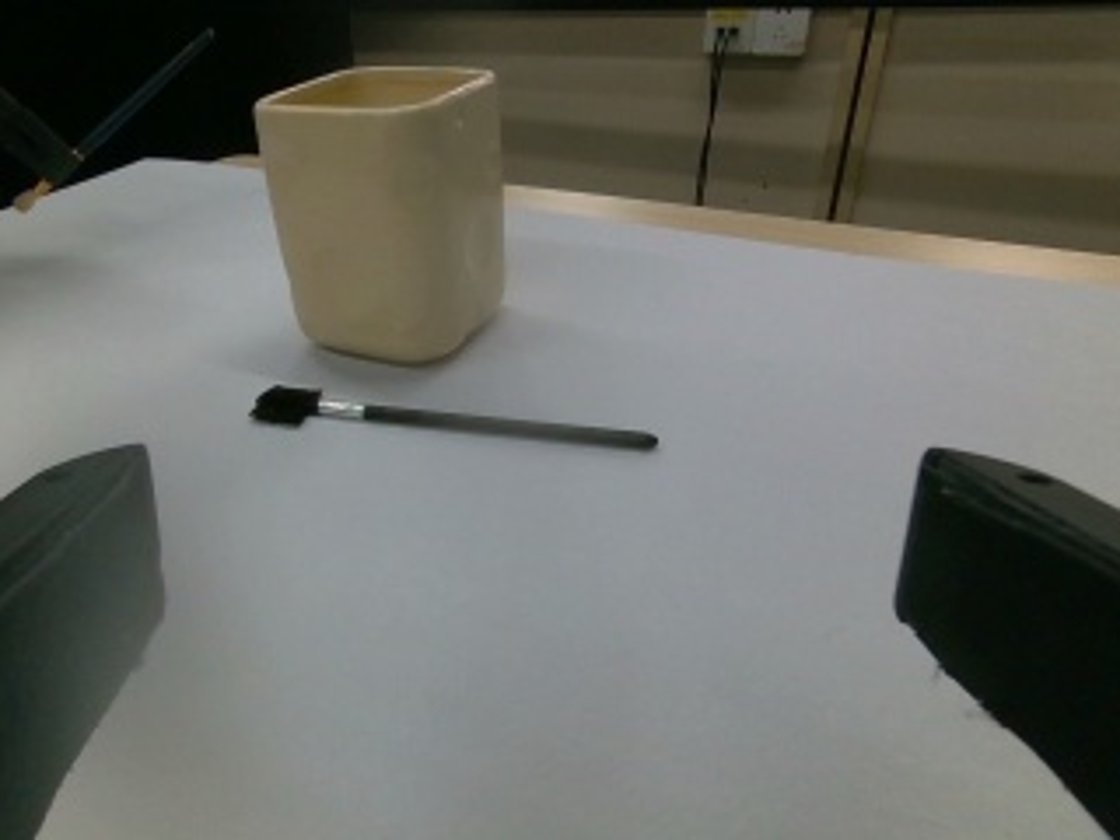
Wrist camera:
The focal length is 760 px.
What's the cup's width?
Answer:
9.8 cm
